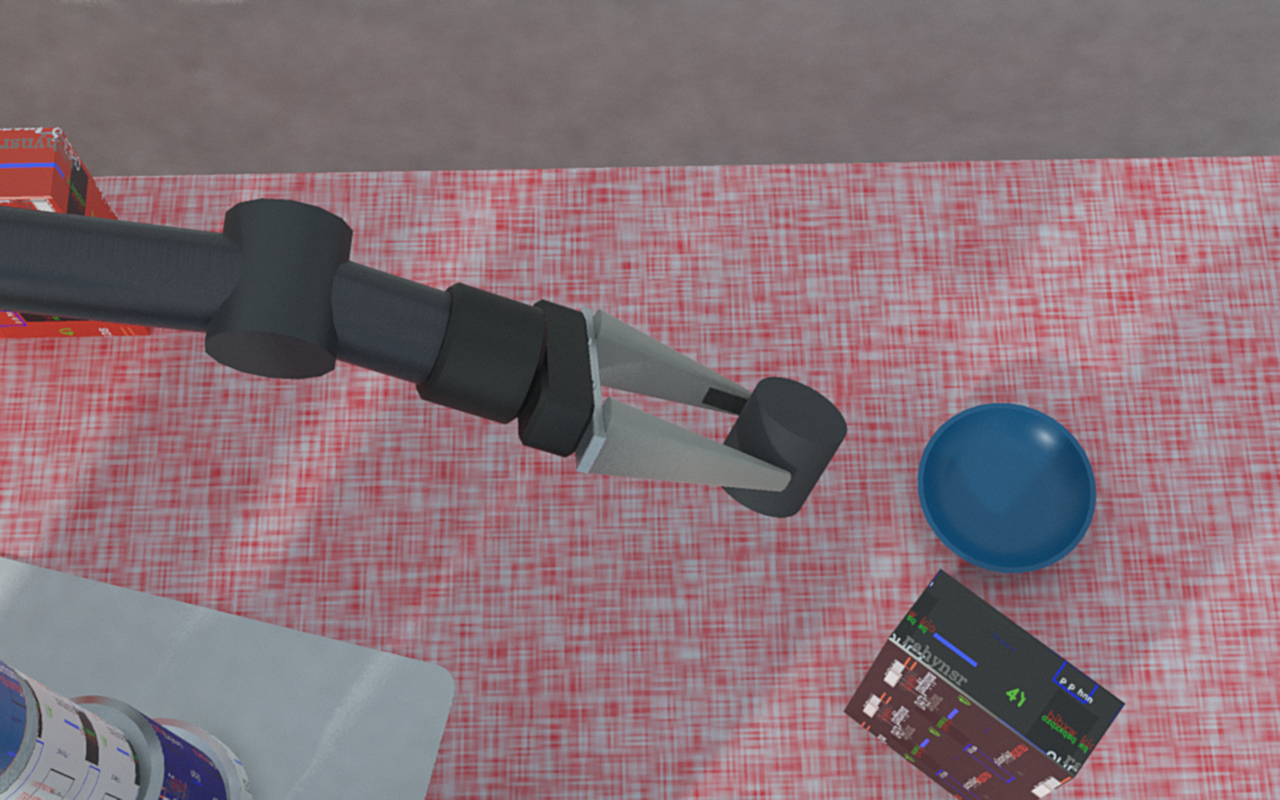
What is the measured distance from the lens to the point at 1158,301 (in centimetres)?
94.6

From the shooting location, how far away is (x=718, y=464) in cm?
77.0

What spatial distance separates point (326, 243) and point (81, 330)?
267 mm

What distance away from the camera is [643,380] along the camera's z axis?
32.05 inches

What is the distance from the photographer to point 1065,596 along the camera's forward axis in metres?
0.889

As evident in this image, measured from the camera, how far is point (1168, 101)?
126.5 cm

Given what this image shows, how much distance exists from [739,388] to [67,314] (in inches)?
12.11

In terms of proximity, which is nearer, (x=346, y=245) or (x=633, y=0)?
(x=346, y=245)

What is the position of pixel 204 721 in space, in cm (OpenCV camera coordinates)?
(-22.0, 16.2, 86.7)

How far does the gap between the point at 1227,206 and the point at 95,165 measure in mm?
836

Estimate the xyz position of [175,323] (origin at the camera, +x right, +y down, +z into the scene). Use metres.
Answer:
(-0.194, -0.032, 0.719)

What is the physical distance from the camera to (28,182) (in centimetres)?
78.8

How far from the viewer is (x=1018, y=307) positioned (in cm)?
94.5

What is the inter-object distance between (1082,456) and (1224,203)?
185 mm

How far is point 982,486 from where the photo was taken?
0.905 meters

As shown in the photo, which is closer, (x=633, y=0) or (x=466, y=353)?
(x=466, y=353)

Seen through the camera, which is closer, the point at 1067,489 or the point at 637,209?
the point at 1067,489
